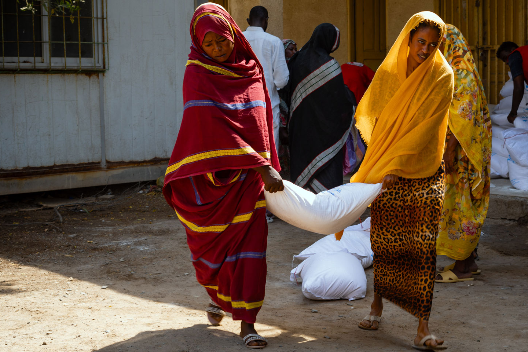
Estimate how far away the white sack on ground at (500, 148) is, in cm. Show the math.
Endpoints: (502, 136), (502, 156)
Real size ≈ 23.9 cm
Size in pixels = 156 − 136 = 20 px
Focal length ≈ 600 px
Depth = focal length × real size / size in pixels = 600 × 23.9 / 20 = 717.0 cm
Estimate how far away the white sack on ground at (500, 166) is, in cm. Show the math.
Endpoints: (491, 153), (507, 177)
Real size ≈ 34.8 cm
Size in pixels = √((507 − 491)² + (177 − 153)²) = 29 px
Depth = focal length × real size / size in pixels = 600 × 34.8 / 29 = 720.0 cm
